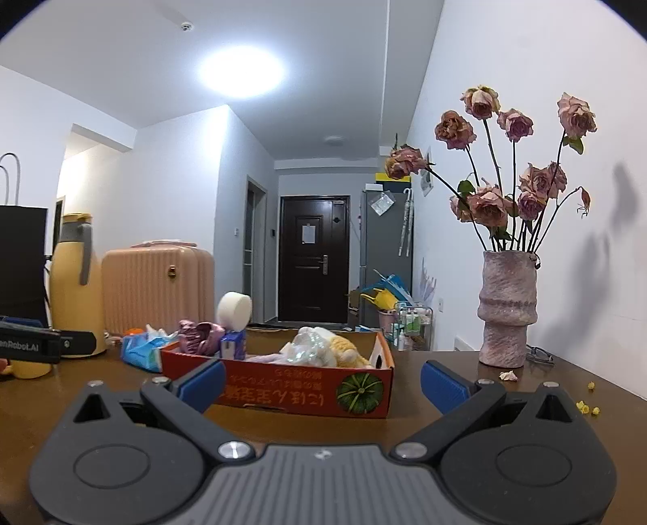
As the crow flies, the surface at 132,156 to the surface at 477,200 is 155.1 inches.
The surface at 553,121 sits 21.1 inches from the camera.
Between the surface at 132,156 and the surface at 477,200, the one that lies farther from the camera is the surface at 132,156.
Looking through the camera, the surface at 407,150 is about 17.9 inches away.
From the camera, the surface at 407,274 is more distant than the surface at 299,413 by 108.0 inches.
Measured from the camera, the surface at 461,259 is 59.2 inches away.
The 3D distance between the surface at 407,274 and the surface at 553,121 comes to 102.7 inches.
